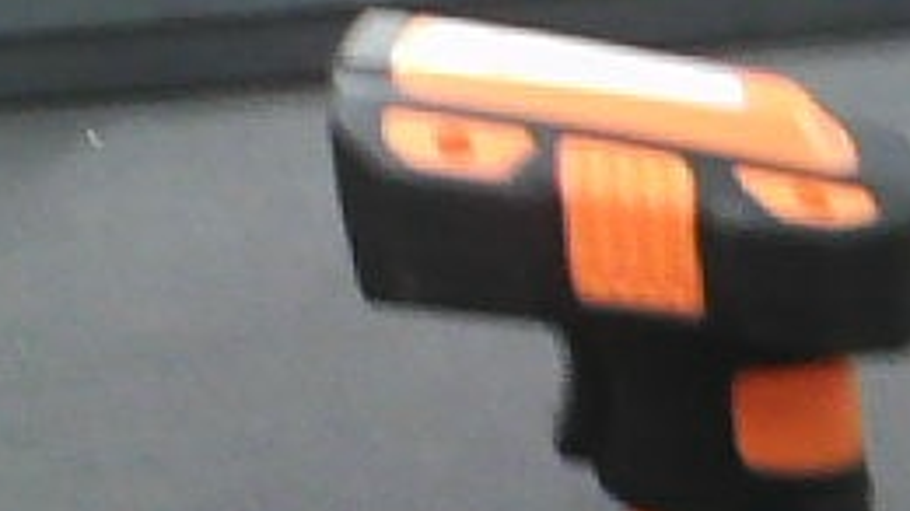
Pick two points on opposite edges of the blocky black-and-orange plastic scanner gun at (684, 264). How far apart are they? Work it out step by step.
Real size ≈ 7.6 cm
Edges: (561, 430), (809, 96)
Size in pixels = sqrt((809 - 561)^2 + (430 - 96)^2) = 416 px
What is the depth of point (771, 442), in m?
0.295
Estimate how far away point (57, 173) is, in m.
0.852
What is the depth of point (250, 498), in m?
0.535
